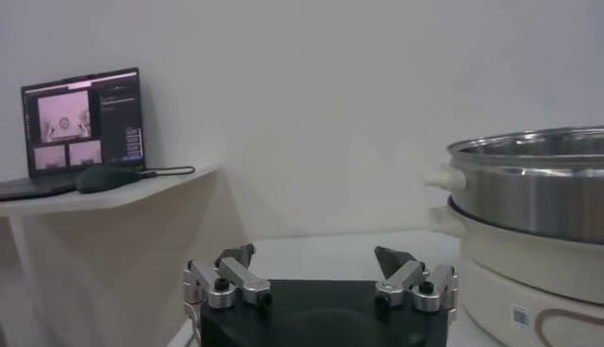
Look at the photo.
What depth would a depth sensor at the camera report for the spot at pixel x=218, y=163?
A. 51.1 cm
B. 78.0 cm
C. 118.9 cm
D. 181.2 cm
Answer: B. 78.0 cm
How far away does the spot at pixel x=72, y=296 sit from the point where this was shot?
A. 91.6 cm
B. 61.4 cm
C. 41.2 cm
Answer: A. 91.6 cm
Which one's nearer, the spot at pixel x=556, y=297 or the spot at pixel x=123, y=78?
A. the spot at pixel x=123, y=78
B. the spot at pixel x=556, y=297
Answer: B. the spot at pixel x=556, y=297
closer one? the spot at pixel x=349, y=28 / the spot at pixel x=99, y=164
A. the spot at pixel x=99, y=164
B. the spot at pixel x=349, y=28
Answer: B. the spot at pixel x=349, y=28
